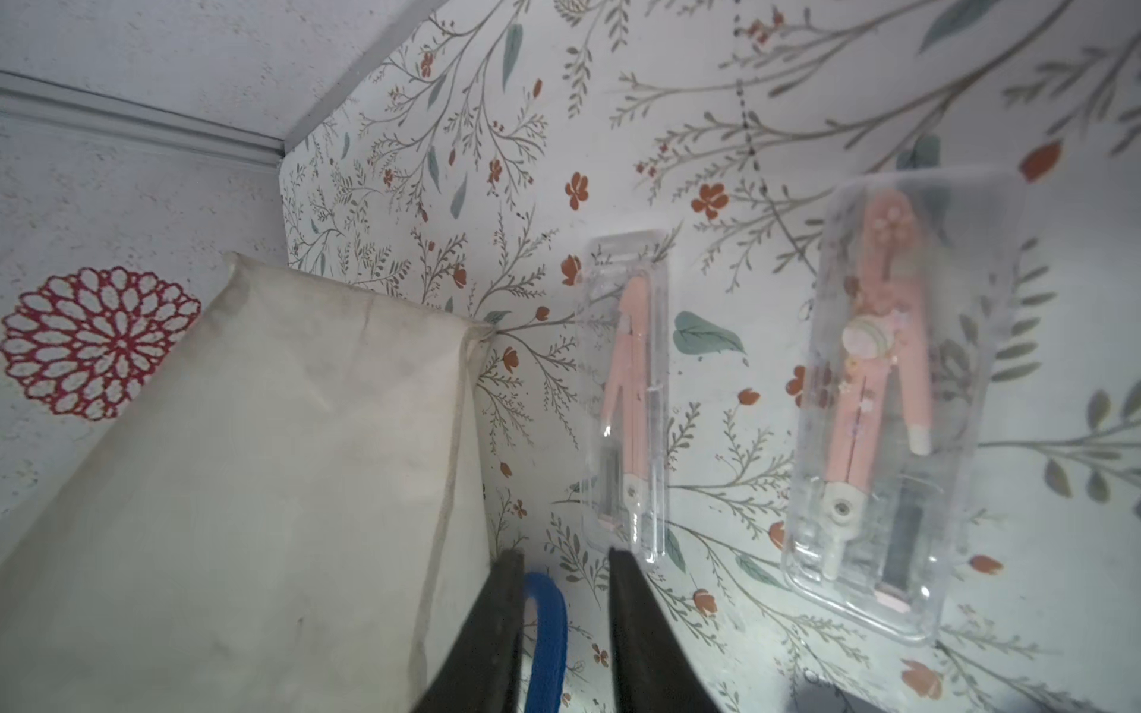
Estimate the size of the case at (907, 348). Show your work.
Real size ≈ 15.1 cm
Edge pixels: (872, 627), (930, 170)
Size in the image = √((930 − 872)² + (627 − 170)²) = 461 px
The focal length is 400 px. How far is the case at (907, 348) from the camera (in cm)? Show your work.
Distance = focal length × real size / size in the image = 400 × 15.1 / 461 = 13.1 cm
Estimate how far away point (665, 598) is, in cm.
20.6
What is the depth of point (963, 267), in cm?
12.4
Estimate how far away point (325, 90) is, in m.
0.444
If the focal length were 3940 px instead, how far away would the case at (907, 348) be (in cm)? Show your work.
Distance = focal length × real size / size in the image = 3940 × 15.1 / 461 = 129.1 cm
